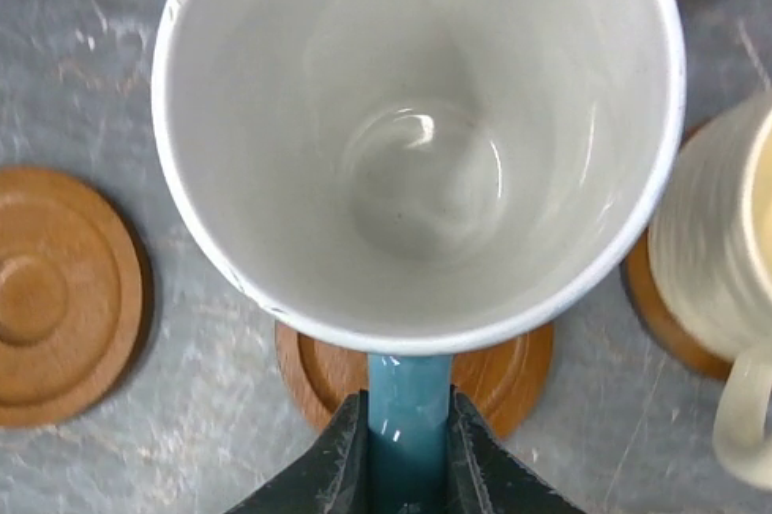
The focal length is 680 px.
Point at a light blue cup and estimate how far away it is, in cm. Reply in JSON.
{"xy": [422, 100], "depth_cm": 15.7}
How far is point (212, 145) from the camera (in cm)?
11.0
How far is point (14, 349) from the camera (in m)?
0.283
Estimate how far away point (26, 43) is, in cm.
29.6
